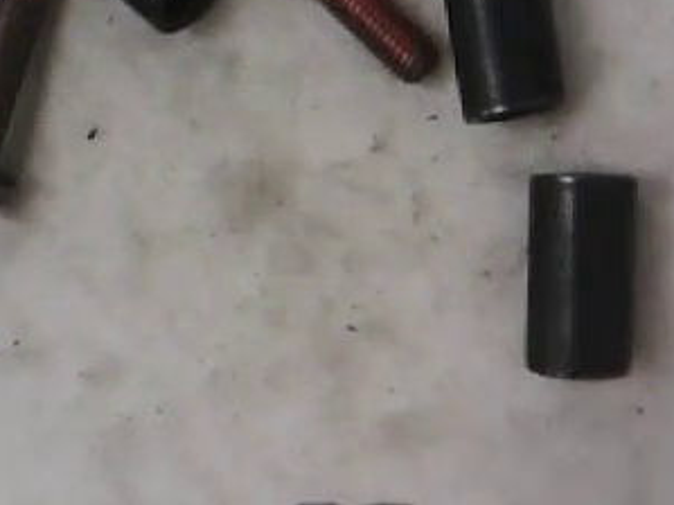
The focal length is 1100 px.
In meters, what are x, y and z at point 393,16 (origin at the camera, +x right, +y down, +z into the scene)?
(0.010, -0.043, 0.201)

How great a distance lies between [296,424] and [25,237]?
0.249ft

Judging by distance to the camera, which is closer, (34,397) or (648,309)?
(648,309)

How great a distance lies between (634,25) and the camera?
0.625 feet

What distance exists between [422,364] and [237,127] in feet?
0.199

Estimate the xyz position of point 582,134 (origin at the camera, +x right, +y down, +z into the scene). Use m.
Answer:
(0.043, -0.021, 0.195)

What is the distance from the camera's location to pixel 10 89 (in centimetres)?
23.7

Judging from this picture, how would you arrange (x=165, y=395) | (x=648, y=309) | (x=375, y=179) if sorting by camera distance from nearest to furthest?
1. (x=648, y=309)
2. (x=375, y=179)
3. (x=165, y=395)

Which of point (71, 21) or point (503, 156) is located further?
point (71, 21)

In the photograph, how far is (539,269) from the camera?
18.6 centimetres

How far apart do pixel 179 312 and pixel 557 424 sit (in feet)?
0.269

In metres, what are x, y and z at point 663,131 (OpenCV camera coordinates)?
(0.056, -0.021, 0.189)

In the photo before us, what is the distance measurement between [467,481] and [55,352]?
9.7 cm

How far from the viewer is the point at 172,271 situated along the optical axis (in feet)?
0.761

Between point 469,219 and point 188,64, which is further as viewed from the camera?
point 188,64

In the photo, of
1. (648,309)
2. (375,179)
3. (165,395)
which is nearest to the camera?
(648,309)

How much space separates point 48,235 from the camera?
244 millimetres

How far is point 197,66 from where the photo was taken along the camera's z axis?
0.744ft

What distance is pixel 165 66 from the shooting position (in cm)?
23.0

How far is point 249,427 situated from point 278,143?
0.058 metres

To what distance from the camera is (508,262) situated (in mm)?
202

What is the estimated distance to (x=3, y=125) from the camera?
239 millimetres

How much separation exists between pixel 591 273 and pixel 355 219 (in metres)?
0.051
